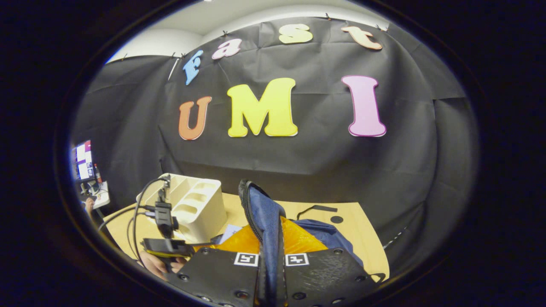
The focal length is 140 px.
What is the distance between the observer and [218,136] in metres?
0.695

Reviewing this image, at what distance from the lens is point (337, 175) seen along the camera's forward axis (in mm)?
539

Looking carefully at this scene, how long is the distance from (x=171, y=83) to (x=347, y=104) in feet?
4.468

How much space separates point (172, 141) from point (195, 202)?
750mm

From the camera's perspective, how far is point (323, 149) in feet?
1.716

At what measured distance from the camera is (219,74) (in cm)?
62.1

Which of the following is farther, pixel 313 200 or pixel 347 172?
pixel 313 200

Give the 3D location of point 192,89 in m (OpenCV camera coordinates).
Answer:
(-0.537, -0.605, 0.714)

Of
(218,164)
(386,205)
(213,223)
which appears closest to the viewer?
(213,223)

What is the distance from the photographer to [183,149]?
0.810 m

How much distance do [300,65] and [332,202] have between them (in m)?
0.748

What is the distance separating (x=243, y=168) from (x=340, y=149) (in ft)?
1.464

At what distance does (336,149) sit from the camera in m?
0.502

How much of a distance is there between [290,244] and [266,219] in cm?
3.3

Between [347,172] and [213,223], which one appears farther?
[347,172]

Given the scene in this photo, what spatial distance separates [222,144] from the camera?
2.273 feet

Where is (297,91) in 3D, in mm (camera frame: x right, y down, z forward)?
(116, -365, 509)

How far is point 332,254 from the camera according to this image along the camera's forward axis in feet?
0.205

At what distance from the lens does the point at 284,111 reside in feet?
1.807

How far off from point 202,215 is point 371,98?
2.419 feet

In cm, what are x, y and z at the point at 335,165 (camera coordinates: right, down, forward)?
(26.4, -0.5, 52.4)

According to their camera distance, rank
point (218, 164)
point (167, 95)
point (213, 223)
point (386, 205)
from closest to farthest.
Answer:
point (213, 223), point (386, 205), point (218, 164), point (167, 95)

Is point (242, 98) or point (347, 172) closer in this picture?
point (347, 172)
